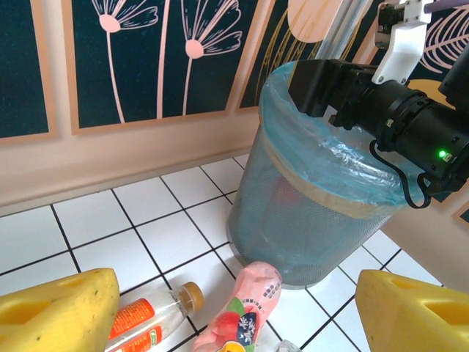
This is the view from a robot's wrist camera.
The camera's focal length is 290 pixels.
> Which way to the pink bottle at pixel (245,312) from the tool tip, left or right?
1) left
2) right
2
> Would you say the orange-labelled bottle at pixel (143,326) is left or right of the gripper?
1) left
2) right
1
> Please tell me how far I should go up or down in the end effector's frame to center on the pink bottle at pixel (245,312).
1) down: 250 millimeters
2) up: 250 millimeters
1
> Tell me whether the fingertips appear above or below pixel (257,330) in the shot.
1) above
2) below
1
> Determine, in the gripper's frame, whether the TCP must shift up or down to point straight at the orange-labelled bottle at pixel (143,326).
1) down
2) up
1
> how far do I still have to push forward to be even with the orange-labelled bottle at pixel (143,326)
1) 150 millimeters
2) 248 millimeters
1
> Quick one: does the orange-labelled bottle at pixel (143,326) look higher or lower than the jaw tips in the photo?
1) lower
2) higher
1
